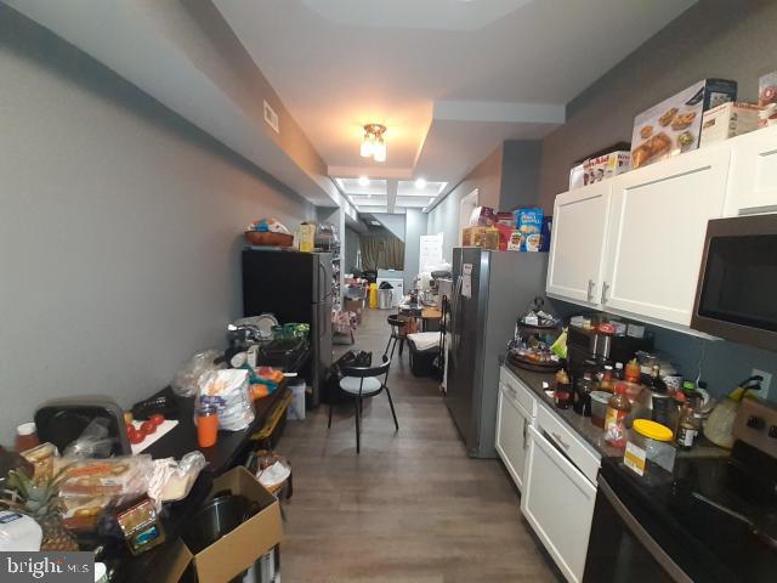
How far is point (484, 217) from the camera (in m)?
2.506
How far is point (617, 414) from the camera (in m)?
1.195
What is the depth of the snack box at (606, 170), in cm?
161.2
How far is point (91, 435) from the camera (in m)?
0.992
